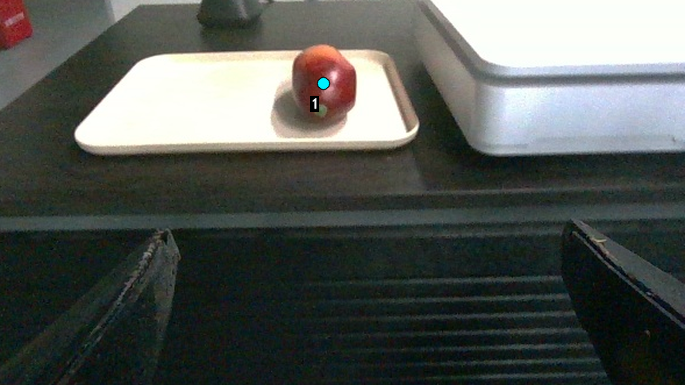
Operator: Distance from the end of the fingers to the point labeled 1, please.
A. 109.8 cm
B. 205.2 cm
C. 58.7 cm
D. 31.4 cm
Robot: D.
